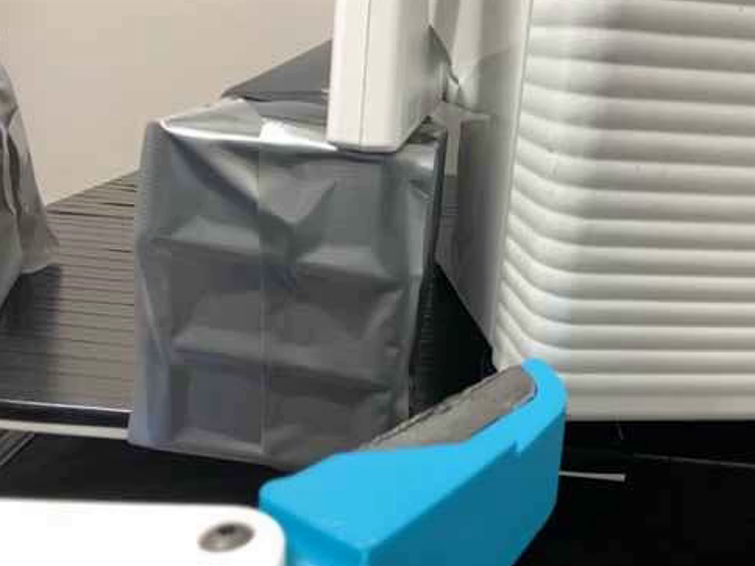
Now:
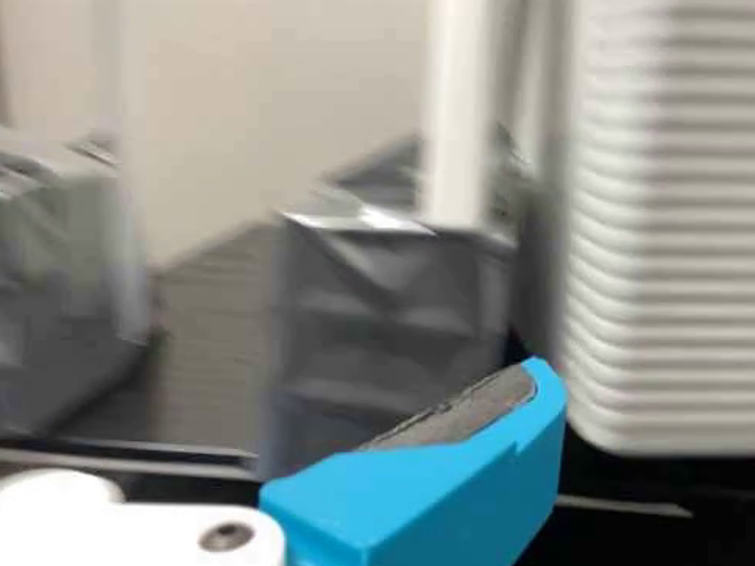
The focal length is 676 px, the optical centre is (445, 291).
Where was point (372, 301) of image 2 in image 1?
[268, 236]
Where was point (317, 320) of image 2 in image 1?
[202, 256]
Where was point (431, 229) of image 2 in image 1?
[340, 149]
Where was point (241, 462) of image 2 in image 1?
[120, 420]
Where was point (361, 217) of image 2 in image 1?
[255, 132]
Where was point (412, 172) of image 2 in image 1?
[330, 88]
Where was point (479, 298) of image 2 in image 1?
[398, 236]
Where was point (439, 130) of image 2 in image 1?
[350, 22]
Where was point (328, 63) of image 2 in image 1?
out of view
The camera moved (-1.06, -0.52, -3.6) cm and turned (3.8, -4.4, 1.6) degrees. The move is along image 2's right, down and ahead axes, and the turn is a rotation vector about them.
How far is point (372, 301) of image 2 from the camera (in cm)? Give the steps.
In image 1: (268, 236)
Lens distortion: small
Corrected for the turn = (268, 236) rotated by (-3.8, 4.4, -1.6) degrees = (322, 286)
Disparity in x = 322 − 372 = -50 px
Pixels from centre = 322 − 445 = -123 px
Depth = (focal length × move right − pixels from centre × move ahead) ÷ disparity = (676 × (-1.06) − (-123) × (-3.6)) ÷ (-50) = (-716.56 − 442.8) ÷ (-50) = -1159.36 ÷ (-50) = 23.2 cm
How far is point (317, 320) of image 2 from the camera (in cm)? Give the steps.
In image 1: (202, 256)
Lens distortion: small
Corrected for the turn = (202, 256) rotated by (-3.8, 4.4, -1.6) degrees = (259, 307)
Disparity in x = 259 − 317 = -58 px
Pixels from centre = 259 − 445 = -186 px
Depth = (focal length × move right − pixels from centre × move ahead) ÷ disparity = (676 × (-1.06) − (-186) × (-3.6)) ÷ (-58) = (-716.56 − 669.6) ÷ (-58) = -1386.16 ÷ (-58) = 23.9 cm
